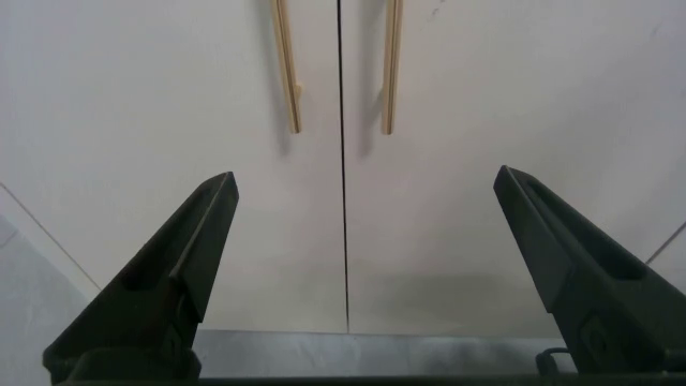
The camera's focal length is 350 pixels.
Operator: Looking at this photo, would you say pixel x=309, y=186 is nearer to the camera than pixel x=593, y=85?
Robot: nope
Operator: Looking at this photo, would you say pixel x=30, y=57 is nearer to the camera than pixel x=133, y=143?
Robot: yep
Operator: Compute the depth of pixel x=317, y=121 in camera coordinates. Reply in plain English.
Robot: About 33.0 cm.
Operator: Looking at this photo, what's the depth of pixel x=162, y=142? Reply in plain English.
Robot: Estimated at 34.7 cm.
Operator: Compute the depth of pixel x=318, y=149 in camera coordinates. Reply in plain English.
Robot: 35.4 cm or so.
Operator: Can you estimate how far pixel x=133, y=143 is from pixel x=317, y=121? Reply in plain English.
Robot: Close to 18.7 cm.
